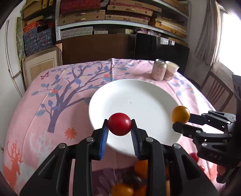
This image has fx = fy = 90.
estimated depth of the red tomato seen at (119, 124): 103 mm
farther target (the pink tablecloth seen at (45, 105), point (49, 70)): Point (49, 70)
point (197, 111) distance from viewpoint: 261 mm
nearest pick (point (113, 54), the white plate seen at (135, 98)): The white plate seen at (135, 98)
deeper object, point (158, 36) vs point (181, 111): Point (158, 36)
closest to lens, point (60, 82) or point (177, 119): Point (177, 119)
the white plate seen at (135, 98) distance from the red tomato seen at (119, 124): 197 mm
